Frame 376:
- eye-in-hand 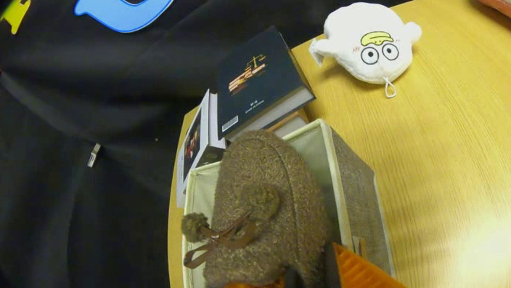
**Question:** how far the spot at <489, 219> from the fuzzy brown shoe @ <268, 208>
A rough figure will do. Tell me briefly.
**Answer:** I get 0.27 metres.

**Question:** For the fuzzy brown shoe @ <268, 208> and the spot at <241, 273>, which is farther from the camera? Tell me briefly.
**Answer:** The fuzzy brown shoe @ <268, 208> is the more distant one.

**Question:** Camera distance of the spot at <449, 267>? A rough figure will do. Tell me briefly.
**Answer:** I'd say 0.18 metres.

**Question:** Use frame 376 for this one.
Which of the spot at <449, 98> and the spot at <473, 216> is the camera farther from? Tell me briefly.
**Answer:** The spot at <449, 98>.

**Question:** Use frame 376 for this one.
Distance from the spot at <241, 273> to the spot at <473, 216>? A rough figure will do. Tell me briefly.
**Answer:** About 0.28 metres.

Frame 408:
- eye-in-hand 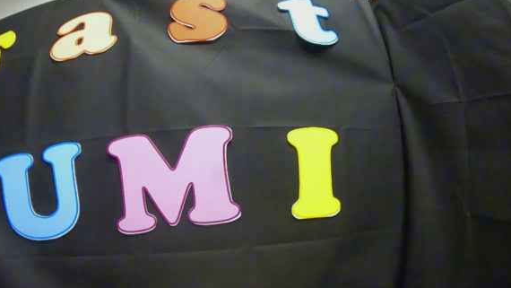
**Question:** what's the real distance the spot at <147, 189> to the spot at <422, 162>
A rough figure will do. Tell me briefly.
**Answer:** It's about 0.90 metres.

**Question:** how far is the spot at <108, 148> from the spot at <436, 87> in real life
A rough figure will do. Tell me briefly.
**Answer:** Just about 1.06 metres.

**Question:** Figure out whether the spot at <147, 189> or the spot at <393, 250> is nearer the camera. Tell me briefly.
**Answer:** The spot at <147, 189> is in front.

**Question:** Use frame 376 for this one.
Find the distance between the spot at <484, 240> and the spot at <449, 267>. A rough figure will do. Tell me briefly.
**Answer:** Estimated: 0.06 metres.

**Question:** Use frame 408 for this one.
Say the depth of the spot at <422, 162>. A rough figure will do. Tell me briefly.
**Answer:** Looks like 0.91 metres.

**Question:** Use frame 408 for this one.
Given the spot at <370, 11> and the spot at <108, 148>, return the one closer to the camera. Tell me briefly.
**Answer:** The spot at <108, 148>, I think.

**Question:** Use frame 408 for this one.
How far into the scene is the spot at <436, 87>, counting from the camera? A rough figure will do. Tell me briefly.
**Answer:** Roughly 0.87 metres.

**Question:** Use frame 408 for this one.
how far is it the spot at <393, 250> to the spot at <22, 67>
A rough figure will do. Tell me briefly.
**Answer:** Close to 1.50 metres.

